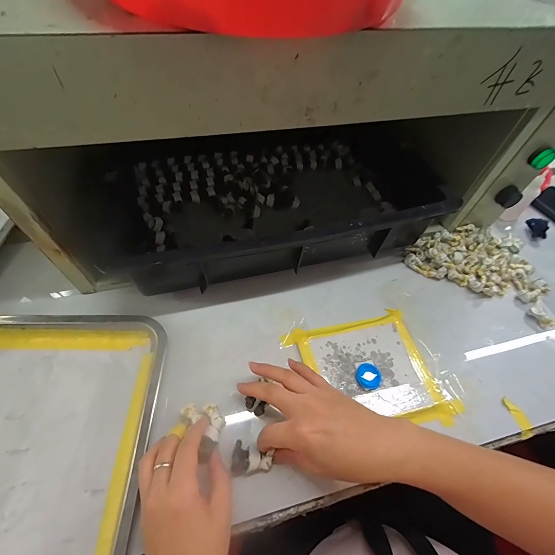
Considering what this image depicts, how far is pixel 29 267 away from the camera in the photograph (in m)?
0.396

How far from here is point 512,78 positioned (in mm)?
290

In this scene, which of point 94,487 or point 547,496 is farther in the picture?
point 94,487

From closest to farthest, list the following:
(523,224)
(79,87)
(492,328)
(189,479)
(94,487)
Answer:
(79,87) → (189,479) → (94,487) → (492,328) → (523,224)

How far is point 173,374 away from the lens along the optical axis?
331mm

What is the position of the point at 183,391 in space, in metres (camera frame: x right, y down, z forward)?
(-0.104, 0.127, 0.322)

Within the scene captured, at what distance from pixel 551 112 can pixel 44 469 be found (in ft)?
2.198

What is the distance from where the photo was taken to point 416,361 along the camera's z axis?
36.5cm

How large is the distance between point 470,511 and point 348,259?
0.305 metres

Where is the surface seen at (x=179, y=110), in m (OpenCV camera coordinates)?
(-0.079, -0.134, 0.234)

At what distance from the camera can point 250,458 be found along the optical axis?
0.278 metres

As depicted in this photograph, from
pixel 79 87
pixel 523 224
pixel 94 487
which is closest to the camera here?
pixel 79 87

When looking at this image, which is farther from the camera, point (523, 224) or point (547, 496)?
point (523, 224)

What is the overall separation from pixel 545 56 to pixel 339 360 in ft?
1.225

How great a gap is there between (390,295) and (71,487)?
42.1cm

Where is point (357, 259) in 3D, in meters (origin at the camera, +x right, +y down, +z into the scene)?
(0.122, -0.027, 0.443)

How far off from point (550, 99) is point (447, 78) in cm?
14.8

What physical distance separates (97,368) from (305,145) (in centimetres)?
50.7

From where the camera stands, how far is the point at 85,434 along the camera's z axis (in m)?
0.293

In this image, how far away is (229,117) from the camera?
0.817ft

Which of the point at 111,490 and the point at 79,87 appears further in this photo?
the point at 111,490

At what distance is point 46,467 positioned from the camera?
27.6 centimetres

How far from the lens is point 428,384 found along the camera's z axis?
349mm
